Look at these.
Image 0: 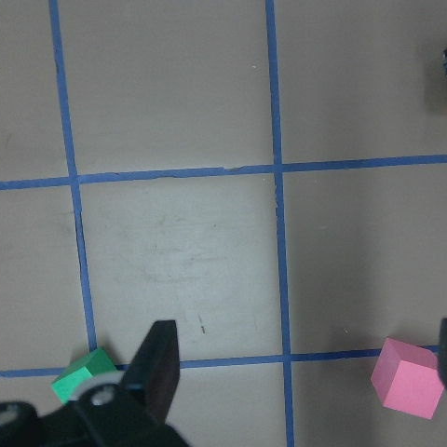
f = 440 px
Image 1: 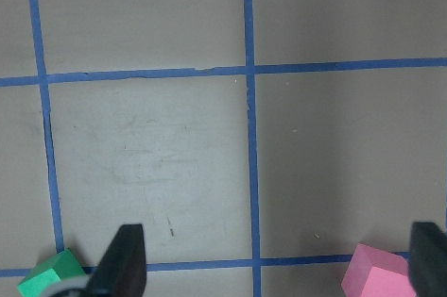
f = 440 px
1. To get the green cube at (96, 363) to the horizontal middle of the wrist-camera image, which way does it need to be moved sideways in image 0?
right
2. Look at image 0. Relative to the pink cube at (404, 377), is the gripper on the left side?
Yep
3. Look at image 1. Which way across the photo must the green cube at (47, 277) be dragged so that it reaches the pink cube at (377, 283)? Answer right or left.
right
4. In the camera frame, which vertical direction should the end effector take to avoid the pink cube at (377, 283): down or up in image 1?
up
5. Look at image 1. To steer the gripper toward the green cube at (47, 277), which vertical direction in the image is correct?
down
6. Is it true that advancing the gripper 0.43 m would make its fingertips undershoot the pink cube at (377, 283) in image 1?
Nope
